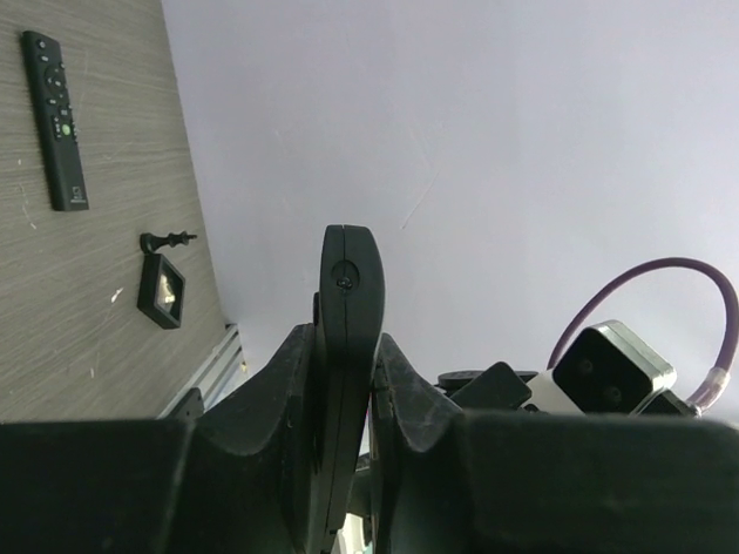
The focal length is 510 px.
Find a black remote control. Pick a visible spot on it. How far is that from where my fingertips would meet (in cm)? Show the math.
Where the fingertips would meet: pixel (338, 336), depth ≈ 14.9 cm
Black remote control: pixel (43, 61), depth ≈ 43.1 cm
Forward = object depth - fingertip depth = 43.1 - 14.9 = 28.2 cm
Right of the fingertips ≈ -26.0 cm
Down from the fingertips ≈ -20.1 cm
Distance = √(forward² + right² + down²) = √(28.2² + (-26.0)² + (-20.1)²) = 43.3 cm
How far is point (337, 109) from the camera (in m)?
0.77
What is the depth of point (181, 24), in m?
0.74
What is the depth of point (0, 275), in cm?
37.5
